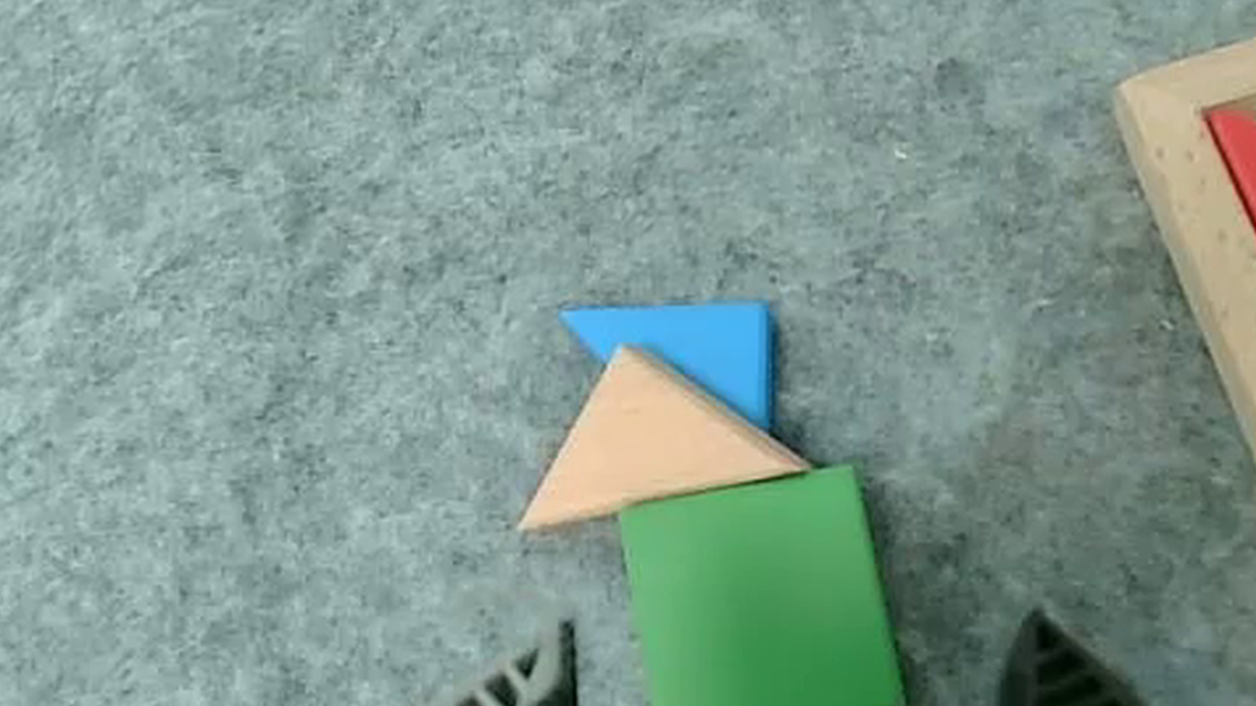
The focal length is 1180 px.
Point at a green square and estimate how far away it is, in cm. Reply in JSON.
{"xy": [754, 588], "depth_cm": 15.2}
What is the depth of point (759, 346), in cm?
16.8
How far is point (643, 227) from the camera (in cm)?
18.6
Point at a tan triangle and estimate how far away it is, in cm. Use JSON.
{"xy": [649, 438], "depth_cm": 15.9}
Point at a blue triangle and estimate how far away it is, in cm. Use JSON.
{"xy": [714, 341], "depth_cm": 17.0}
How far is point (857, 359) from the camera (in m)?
0.172
